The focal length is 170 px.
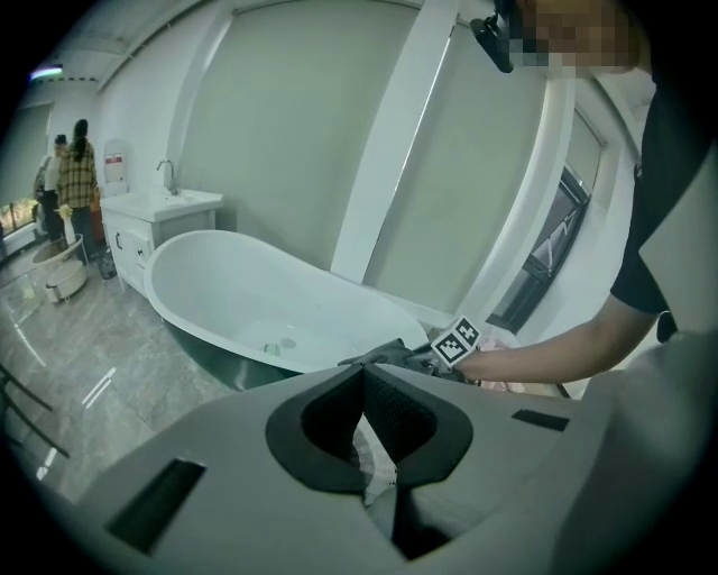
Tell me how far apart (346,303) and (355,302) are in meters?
0.056

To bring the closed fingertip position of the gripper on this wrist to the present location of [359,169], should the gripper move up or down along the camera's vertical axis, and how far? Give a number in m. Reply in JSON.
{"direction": "up", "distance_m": 0.635}

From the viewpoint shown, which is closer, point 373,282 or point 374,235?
point 374,235

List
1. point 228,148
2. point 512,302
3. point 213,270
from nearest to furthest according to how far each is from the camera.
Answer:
point 213,270
point 228,148
point 512,302

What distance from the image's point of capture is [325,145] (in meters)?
0.830

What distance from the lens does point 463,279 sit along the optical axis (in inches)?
45.32

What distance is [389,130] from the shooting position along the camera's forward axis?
2.174 ft

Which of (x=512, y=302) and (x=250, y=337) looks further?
(x=512, y=302)

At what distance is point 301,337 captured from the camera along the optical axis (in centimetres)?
102.9

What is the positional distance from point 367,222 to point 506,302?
1.707 m

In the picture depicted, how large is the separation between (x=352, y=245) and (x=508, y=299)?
1.727m

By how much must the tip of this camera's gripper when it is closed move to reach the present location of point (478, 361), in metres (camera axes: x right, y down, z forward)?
(0.247, 0.116, 0.196)

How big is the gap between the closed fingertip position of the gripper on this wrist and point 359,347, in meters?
1.006

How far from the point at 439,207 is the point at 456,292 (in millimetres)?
652

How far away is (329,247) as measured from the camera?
111.1 cm

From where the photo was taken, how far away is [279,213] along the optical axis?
3.380 feet

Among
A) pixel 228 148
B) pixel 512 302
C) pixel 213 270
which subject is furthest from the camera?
pixel 512 302

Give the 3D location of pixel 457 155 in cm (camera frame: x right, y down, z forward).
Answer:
(58.0, -77.4, 79.4)

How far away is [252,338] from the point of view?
0.885m

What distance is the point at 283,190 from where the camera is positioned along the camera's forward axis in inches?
37.83

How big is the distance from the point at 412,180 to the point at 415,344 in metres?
0.934

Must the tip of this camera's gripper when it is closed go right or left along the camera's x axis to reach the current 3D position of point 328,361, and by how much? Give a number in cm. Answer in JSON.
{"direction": "left", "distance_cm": 21.1}

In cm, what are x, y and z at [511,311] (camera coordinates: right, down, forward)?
(166.4, 31.3, 150.1)

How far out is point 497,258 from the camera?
39.31 inches

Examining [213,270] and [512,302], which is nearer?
[213,270]

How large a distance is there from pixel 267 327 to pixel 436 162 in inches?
57.45

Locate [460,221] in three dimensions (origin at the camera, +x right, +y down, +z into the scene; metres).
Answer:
(0.648, -0.403, 0.974)
